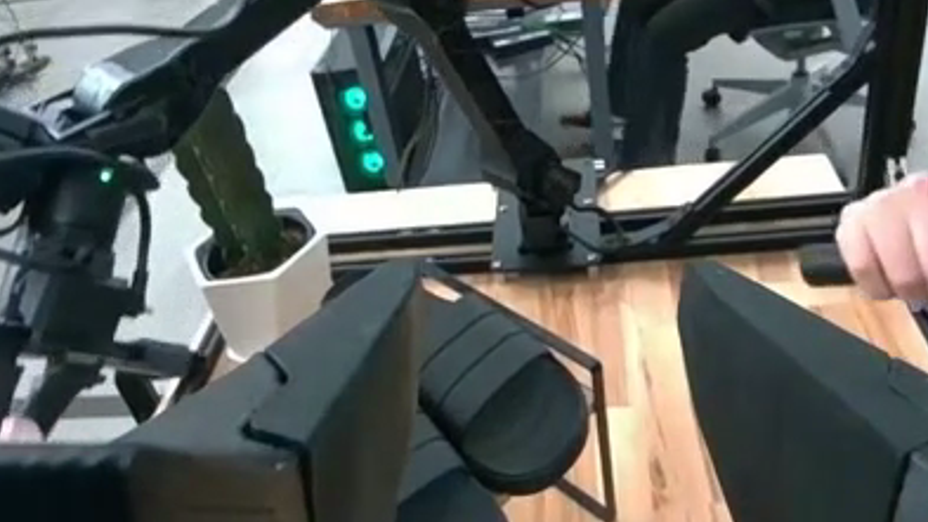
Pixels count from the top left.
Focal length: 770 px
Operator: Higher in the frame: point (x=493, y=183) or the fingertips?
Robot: point (x=493, y=183)
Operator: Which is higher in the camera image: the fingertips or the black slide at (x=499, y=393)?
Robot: the fingertips
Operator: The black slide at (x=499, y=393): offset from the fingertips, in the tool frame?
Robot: 9 millimeters to the left, then 258 millimeters down, then 326 millimeters forward
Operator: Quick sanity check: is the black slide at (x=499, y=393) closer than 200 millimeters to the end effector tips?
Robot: nope
